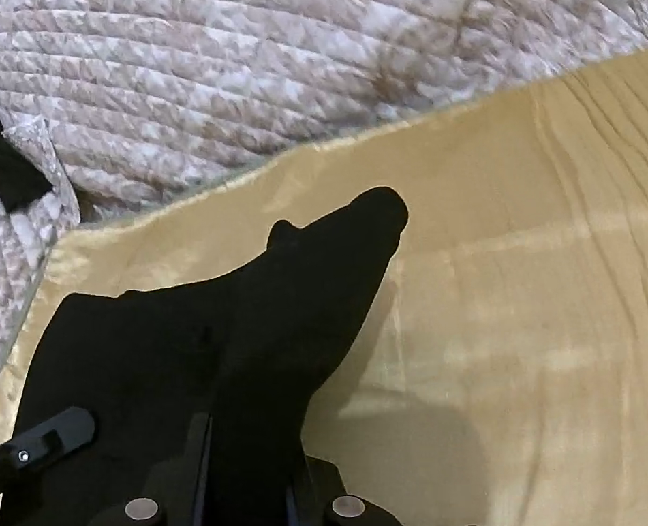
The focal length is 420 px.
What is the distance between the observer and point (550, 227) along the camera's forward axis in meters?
0.203

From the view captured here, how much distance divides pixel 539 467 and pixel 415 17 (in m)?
0.345

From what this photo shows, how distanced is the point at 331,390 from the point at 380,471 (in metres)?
0.054

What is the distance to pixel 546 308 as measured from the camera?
0.176 metres

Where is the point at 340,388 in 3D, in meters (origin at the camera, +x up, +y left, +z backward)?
(-0.062, -0.009, -0.204)

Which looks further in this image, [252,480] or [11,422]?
[11,422]

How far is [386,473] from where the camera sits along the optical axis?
161 millimetres

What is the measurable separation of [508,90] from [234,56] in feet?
0.884

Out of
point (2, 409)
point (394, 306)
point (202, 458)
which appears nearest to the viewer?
point (202, 458)

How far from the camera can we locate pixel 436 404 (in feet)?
0.569

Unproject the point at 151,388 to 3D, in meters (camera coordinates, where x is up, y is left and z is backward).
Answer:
(-0.056, 0.077, -0.172)

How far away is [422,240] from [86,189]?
494 mm

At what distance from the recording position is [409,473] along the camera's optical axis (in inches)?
6.15

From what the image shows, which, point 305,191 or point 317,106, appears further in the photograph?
point 317,106

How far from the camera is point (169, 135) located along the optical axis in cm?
46.5

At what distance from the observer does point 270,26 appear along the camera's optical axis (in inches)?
14.71

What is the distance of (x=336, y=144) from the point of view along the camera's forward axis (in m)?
0.382

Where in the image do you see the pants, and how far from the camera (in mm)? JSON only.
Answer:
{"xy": [174, 355], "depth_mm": 186}
